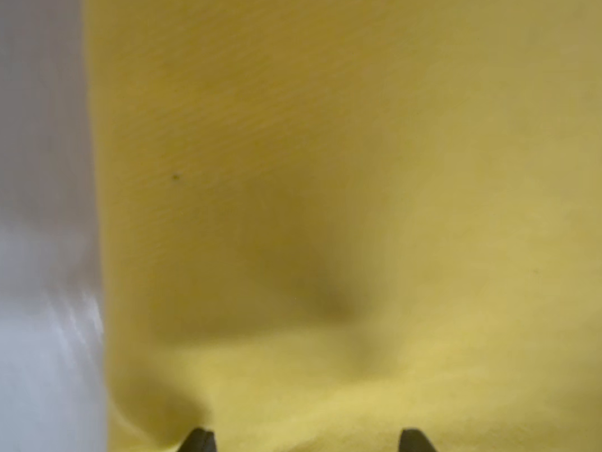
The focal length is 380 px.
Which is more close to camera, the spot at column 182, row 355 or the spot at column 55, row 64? the spot at column 55, row 64
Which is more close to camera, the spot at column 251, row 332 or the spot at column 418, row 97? the spot at column 418, row 97
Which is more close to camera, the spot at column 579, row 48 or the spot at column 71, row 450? the spot at column 579, row 48
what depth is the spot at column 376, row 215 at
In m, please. around 0.093 meters
